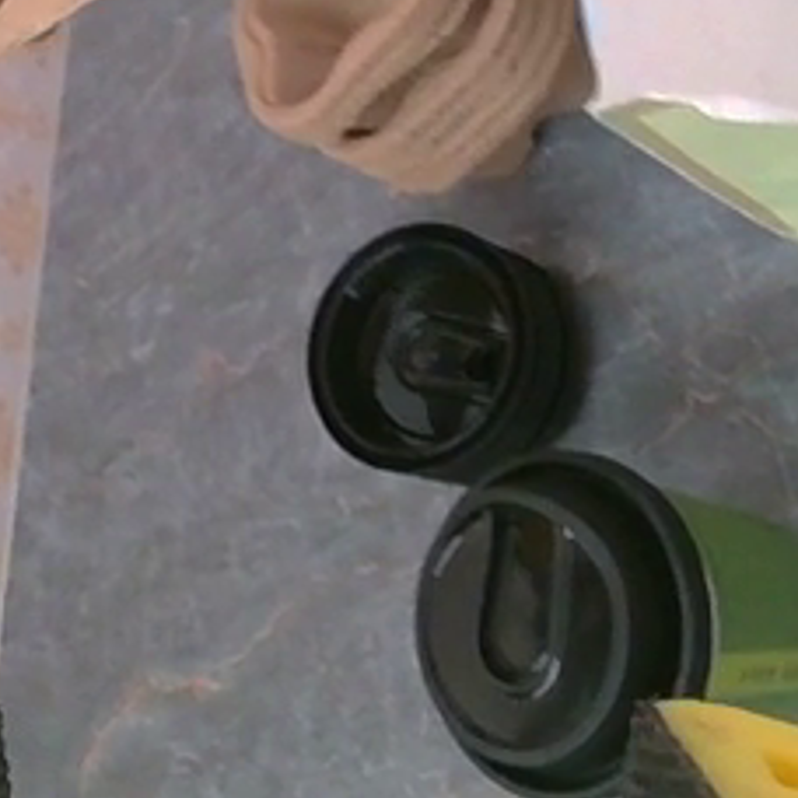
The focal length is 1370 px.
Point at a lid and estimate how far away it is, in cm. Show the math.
Pixel: (561, 589)
Edges: (456, 738), (664, 497)
Size in the image = sqrt((664 - 456)^2 + (738 - 497)^2) = 318 px
Real size ≈ 8.3 cm
Distance = focal length * real size / size in the image = 1370 * 8.3 / 318 = 35.8 cm
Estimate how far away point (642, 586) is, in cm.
32.7
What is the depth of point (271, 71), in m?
0.491
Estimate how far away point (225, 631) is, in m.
0.619
